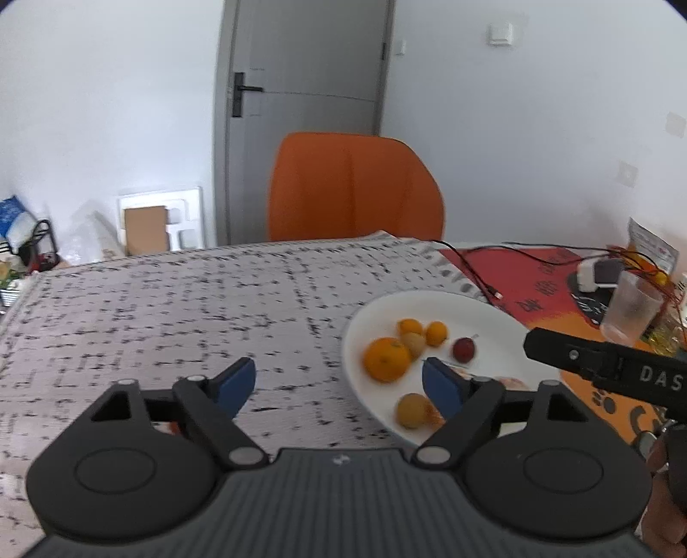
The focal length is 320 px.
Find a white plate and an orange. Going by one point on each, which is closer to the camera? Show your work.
White plate: pixel (466, 316), depth ≈ 32.9 cm
Orange: pixel (387, 357), depth ≈ 25.3 cm
Compare the depths: 25.3 < 32.9
Closer to the camera: orange
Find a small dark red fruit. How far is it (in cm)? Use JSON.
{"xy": [463, 347], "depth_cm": 29.1}
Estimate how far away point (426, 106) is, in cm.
121.9
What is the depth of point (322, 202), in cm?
72.0
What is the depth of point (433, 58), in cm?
109.0
